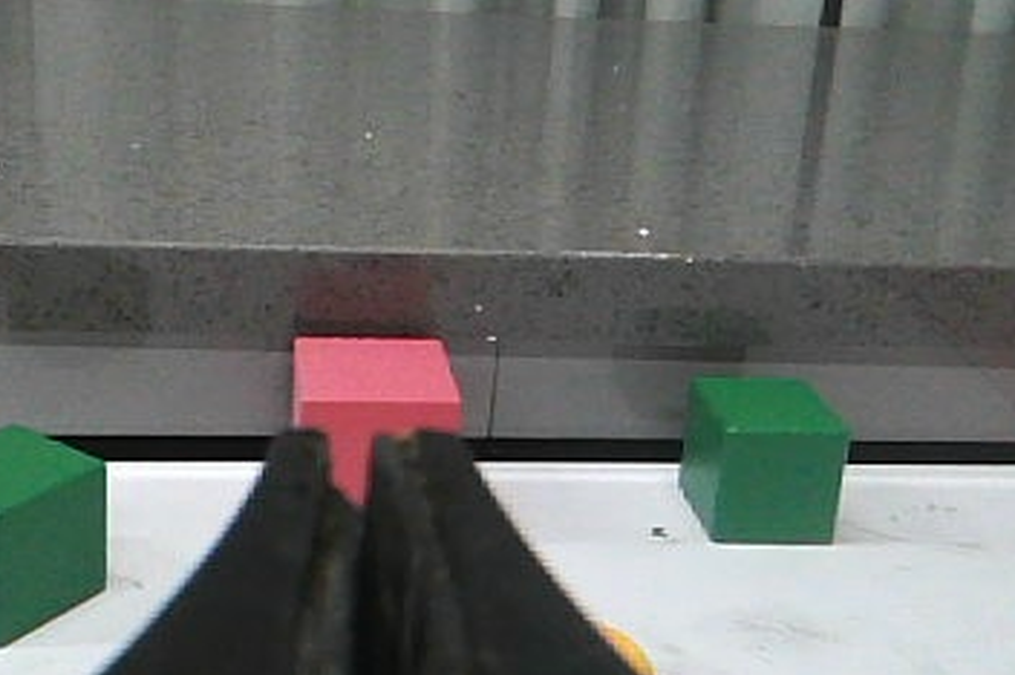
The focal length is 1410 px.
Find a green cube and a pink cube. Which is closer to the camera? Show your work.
Green cube: pixel (7, 512), depth: about 45.2 cm
Pink cube: pixel (358, 387), depth: about 52.3 cm
Compare the depths: 45.2 < 52.3
Answer: green cube
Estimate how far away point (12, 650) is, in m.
0.460
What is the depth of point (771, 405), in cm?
55.7
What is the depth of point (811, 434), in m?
0.536
